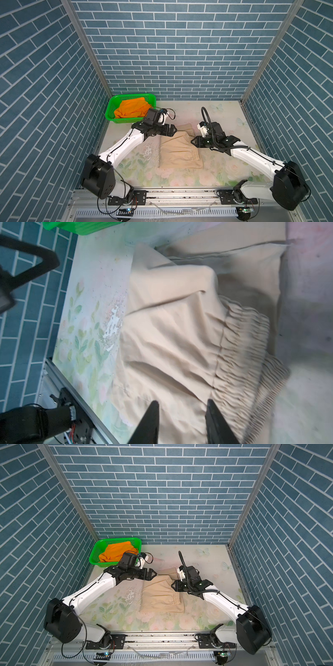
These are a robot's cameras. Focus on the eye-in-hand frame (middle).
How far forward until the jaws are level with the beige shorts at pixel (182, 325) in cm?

about 9.7 cm

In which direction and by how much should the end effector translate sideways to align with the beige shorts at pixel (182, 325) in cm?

0.5 cm to the right

